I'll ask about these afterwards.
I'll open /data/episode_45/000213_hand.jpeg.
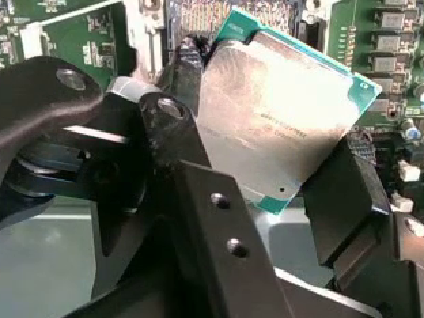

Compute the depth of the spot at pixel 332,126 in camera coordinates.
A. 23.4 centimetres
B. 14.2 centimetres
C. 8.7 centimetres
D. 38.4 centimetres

B

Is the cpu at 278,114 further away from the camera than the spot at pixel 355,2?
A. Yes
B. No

B

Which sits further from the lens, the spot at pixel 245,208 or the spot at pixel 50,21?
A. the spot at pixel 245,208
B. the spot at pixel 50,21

B

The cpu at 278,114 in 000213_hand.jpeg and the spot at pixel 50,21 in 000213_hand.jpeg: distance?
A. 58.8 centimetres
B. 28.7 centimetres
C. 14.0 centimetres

C

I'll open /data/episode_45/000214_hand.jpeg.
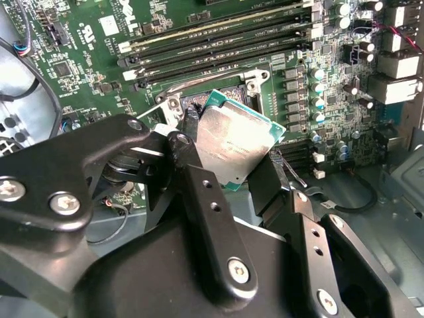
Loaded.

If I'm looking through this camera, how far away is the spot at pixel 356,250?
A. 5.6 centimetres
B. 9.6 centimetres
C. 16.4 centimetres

B

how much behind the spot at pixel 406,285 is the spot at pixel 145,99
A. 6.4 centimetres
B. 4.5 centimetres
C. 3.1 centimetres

A

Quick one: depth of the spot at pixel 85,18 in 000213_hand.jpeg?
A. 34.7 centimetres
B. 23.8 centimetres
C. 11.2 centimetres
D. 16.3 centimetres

B

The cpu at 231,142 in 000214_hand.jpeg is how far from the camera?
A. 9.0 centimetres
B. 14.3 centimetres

B

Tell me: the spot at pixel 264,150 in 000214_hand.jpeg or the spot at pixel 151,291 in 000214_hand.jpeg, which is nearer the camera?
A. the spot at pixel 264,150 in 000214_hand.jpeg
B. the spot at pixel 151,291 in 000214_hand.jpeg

B

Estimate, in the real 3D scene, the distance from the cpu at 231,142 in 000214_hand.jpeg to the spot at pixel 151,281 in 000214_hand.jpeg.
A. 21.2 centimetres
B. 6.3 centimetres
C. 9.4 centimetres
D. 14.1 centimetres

C

